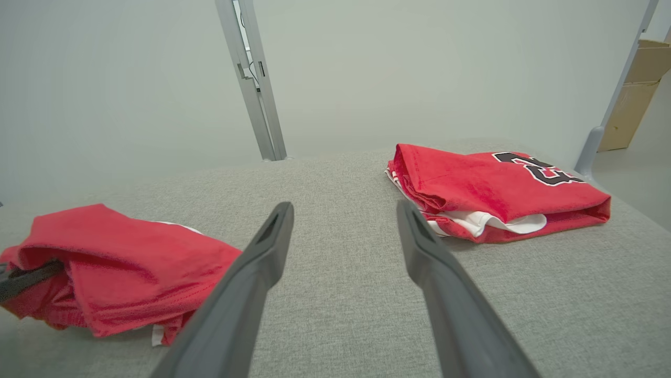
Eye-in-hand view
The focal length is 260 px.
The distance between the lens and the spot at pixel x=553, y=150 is 78.5cm.
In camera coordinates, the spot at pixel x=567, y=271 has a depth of 22.0cm.
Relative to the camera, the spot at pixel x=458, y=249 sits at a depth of 24.7cm.
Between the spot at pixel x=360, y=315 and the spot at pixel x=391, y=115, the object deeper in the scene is the spot at pixel x=391, y=115.
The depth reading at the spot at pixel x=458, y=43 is 62.5cm.
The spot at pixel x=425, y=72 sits 66.0cm from the camera.
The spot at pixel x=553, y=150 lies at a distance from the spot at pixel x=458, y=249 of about 79.6cm.
